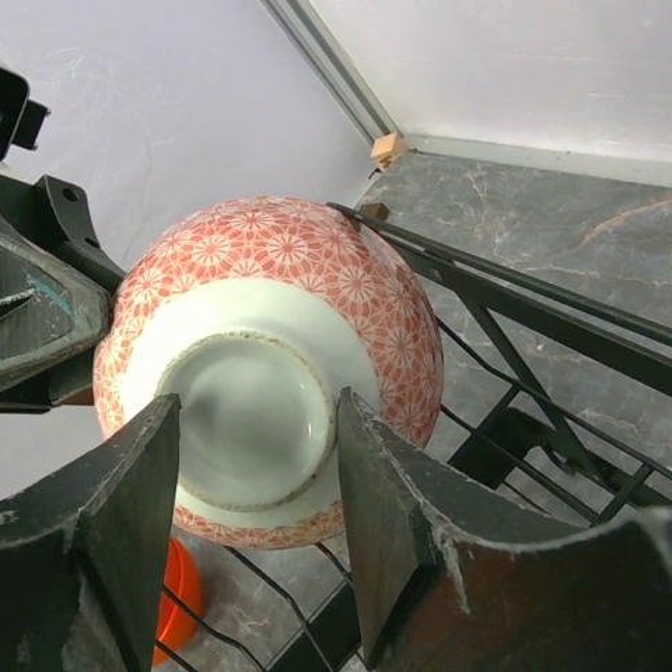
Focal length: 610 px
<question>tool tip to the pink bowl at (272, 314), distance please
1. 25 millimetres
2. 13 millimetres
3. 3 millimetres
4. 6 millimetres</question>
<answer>1</answer>
